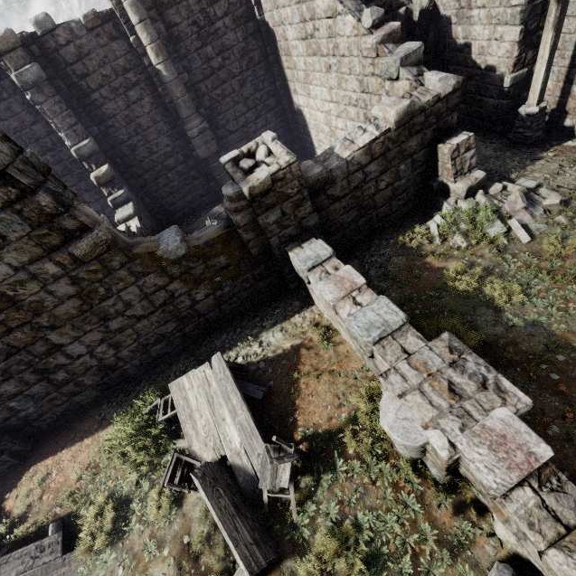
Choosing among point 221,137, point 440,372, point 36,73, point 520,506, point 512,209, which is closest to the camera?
point 520,506

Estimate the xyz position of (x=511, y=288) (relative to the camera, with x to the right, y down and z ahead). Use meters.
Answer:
(4.58, 0.02, 5.94)

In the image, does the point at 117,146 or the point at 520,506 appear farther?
the point at 117,146

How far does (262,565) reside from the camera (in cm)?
413

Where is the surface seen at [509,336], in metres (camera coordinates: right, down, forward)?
(4.16, 0.92, 5.45)

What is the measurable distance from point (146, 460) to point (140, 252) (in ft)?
14.8

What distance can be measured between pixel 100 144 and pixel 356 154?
1110 centimetres

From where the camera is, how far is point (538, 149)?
30.7ft

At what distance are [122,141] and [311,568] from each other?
1531 cm

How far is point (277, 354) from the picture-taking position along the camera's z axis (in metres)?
7.04

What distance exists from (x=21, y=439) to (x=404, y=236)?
38.2ft

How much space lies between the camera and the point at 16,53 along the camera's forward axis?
9.26 metres

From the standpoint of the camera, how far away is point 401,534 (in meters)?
4.06

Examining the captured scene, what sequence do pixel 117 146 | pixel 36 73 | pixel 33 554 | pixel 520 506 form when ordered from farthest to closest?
pixel 117 146 → pixel 36 73 → pixel 33 554 → pixel 520 506

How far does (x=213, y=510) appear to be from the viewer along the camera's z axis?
455 centimetres

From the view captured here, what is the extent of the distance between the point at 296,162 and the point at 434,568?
22.8ft

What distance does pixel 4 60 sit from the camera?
923 centimetres

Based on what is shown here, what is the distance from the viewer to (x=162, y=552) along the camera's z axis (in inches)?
196

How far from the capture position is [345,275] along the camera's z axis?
5.75m

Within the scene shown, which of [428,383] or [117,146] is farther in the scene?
[117,146]

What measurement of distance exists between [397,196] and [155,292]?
23.0ft

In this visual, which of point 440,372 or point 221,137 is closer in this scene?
point 440,372

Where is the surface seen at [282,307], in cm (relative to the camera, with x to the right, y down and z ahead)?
(-15, 56, 811)
